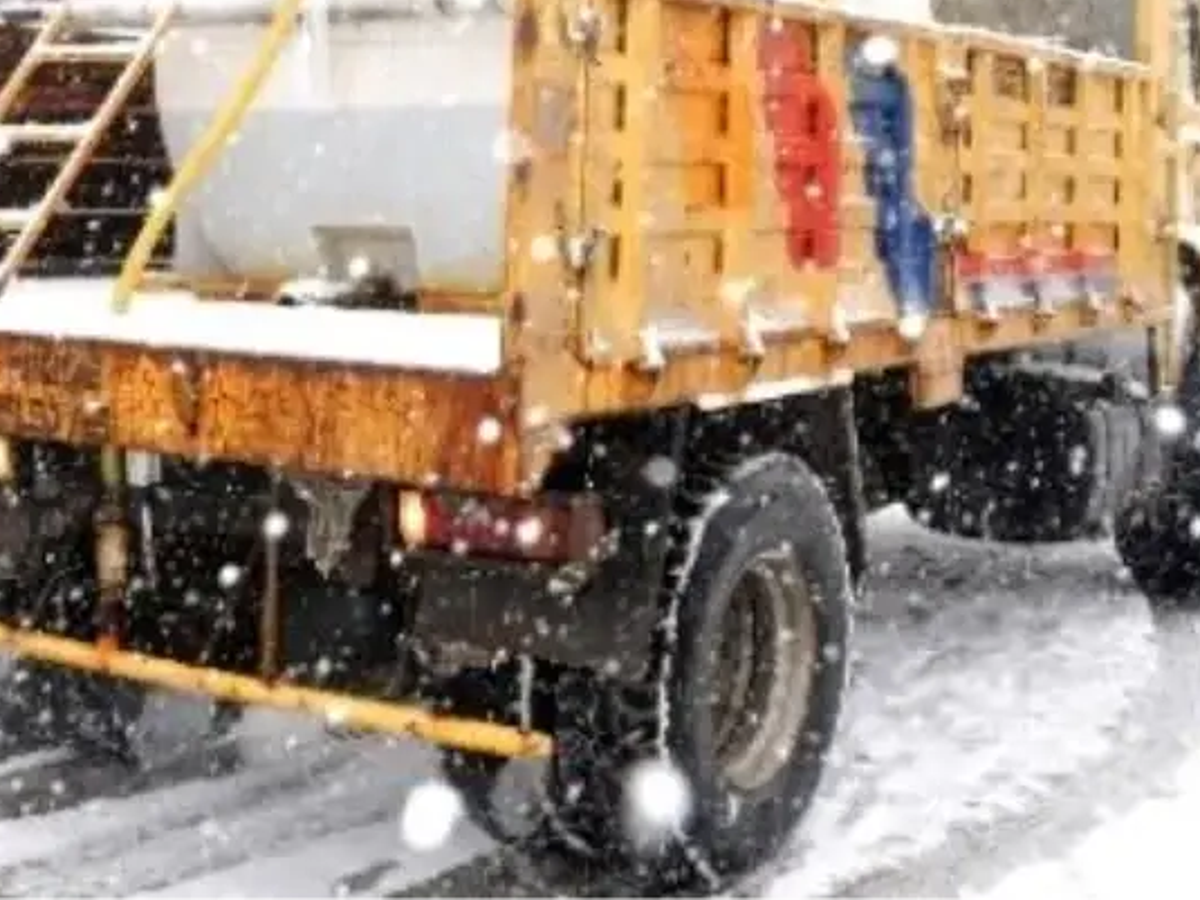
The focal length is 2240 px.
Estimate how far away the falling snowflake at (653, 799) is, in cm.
498.4
